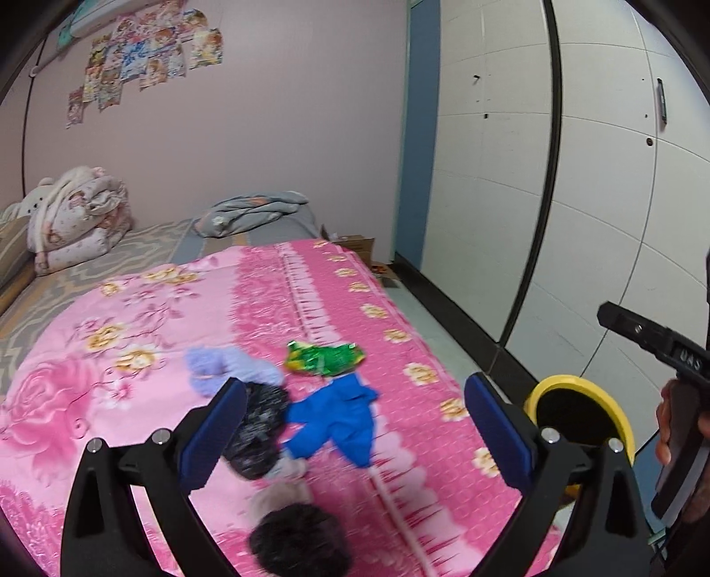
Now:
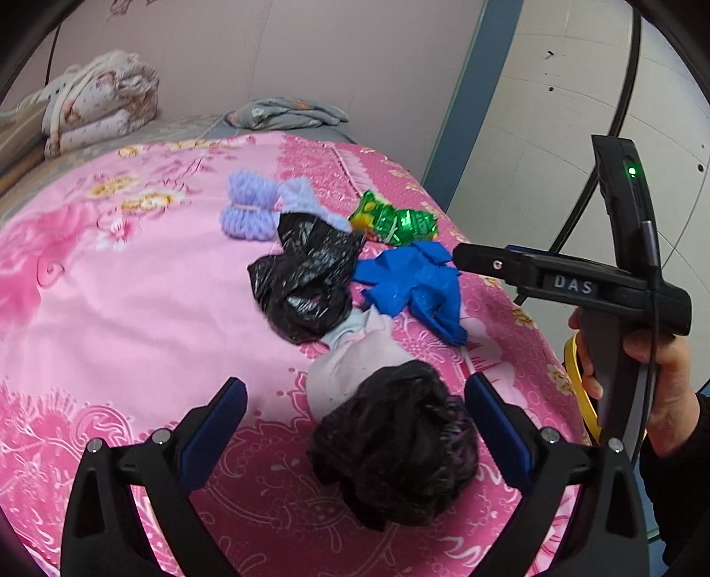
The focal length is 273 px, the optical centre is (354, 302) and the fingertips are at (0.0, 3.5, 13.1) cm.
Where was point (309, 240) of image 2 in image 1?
[249, 402]
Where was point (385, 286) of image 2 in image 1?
[309, 428]
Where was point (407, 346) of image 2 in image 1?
[324, 473]
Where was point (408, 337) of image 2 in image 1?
[327, 464]
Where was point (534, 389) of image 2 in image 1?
[449, 483]
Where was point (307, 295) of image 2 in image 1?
[245, 456]
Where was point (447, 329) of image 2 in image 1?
[356, 456]
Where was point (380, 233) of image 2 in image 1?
[312, 369]
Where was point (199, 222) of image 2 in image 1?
[177, 381]
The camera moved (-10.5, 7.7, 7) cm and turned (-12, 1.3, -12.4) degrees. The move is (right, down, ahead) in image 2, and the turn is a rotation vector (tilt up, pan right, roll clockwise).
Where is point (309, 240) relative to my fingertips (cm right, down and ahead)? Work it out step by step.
In image 1: (249, 402)
Lens distortion: too large to triangulate
Depth by eye: about 21.7 cm
Right of the camera = (x - centre x) * depth / focal length = (309 - 354) * 21.7 / 273 = -3.6 cm
Down from the camera = (y - centre y) * depth / focal length = (240 - 302) * 21.7 / 273 = -4.9 cm
Offset = (right, down, depth) - fingertips = (-3.6, -4.9, 21.7) - (0.0, 3.5, 13.1) = (-3.6, -8.4, 8.6) cm
If I closed now, would that point be between the fingertips? no
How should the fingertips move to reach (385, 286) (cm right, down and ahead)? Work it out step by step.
In image 1: (309, 428)
Lens distortion: too large to triangulate
Depth by eye: about 22.7 cm
Right of the camera = (x - centre x) * depth / focal length = (385 - 354) * 22.7 / 273 = 2.6 cm
Down from the camera = (y - centre y) * depth / focal length = (286 - 302) * 22.7 / 273 = -1.3 cm
Offset = (right, down, depth) - fingertips = (2.6, -1.3, 22.7) - (0.0, 3.5, 13.1) = (2.6, -4.8, 9.6) cm
If I closed now, would that point be between the fingertips? no
